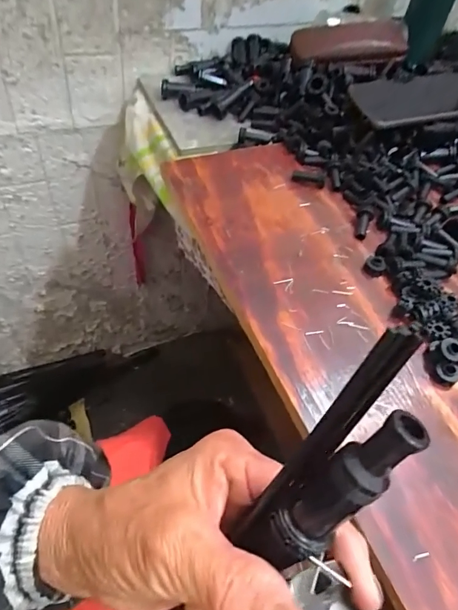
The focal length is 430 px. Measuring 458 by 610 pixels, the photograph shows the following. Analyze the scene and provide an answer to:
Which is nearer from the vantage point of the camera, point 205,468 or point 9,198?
point 205,468

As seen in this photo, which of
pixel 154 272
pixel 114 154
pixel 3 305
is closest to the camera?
pixel 114 154

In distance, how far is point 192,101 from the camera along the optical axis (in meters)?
0.586

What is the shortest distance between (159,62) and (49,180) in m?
0.263

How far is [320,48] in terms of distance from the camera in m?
0.556

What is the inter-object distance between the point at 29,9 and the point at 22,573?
23.53 inches

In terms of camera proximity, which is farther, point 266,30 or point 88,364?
point 88,364

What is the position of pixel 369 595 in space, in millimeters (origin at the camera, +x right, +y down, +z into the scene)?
(51, 105, 155)

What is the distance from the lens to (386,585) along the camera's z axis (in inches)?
9.84

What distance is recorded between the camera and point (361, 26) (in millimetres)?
576

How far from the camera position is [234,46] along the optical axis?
2.138ft

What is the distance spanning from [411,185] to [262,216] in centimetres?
18.5

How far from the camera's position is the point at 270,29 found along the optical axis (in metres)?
0.651

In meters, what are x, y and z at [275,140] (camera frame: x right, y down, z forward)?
(0.060, -0.213, 0.551)

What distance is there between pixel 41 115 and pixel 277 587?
67.8cm

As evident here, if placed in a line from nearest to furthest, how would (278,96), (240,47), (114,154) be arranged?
(278,96) → (240,47) → (114,154)

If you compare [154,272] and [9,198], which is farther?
[154,272]

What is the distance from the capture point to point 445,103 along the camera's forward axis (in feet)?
1.901

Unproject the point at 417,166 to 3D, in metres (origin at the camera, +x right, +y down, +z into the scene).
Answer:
(0.226, -0.166, 0.513)

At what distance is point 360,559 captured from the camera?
16.0 cm

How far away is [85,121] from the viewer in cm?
67.5

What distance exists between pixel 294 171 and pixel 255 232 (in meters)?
0.120

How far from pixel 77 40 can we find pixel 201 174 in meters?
0.290
